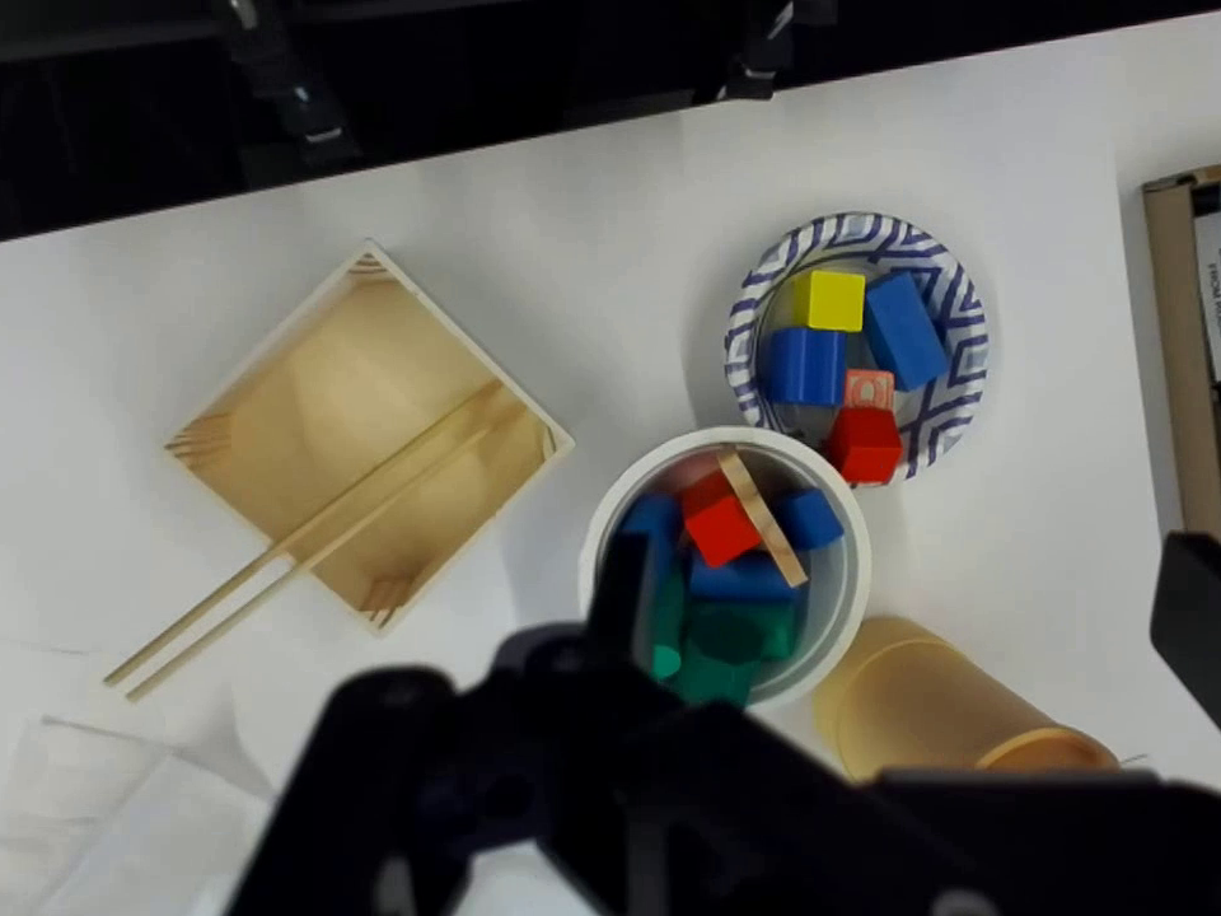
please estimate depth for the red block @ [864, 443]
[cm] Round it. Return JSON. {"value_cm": 49}
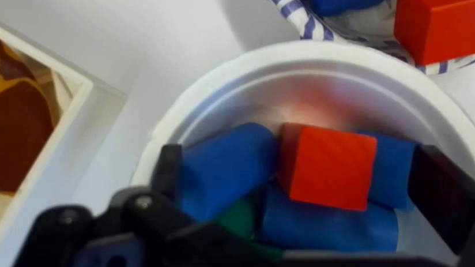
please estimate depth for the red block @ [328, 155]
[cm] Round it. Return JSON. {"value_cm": 16}
